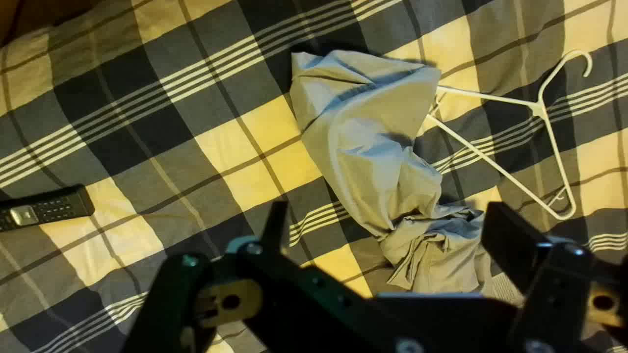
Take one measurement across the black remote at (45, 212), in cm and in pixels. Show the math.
Actual span ≈ 5.1 cm
Edge pixels: (42, 193), (47, 223)
Span in the image = sqrt((47 - 42)^2 + (223 - 193)^2) = 30 px
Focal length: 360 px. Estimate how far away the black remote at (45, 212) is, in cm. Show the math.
Distance = focal length * actual span / span in the image = 360 * 5.1 / 30 = 61.2 cm
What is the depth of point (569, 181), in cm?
66.7
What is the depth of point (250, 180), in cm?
61.5
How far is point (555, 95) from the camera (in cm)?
61.2
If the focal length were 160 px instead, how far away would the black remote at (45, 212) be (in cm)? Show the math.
Distance = focal length * actual span / span in the image = 160 * 5.1 / 30 = 27.2 cm
